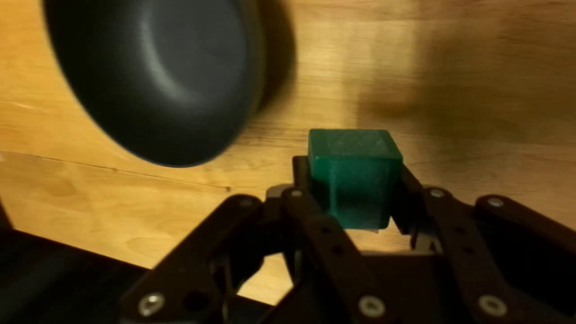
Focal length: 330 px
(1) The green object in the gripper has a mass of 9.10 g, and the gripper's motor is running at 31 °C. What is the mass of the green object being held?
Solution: 9.10 g
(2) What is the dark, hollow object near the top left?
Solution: A black bowl
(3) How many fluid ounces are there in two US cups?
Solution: 16 fluid ounces
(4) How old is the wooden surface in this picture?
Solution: I can't tell its age from the photo.
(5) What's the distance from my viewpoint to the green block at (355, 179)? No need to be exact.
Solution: 142 mm
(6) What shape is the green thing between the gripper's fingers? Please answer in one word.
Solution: Cube
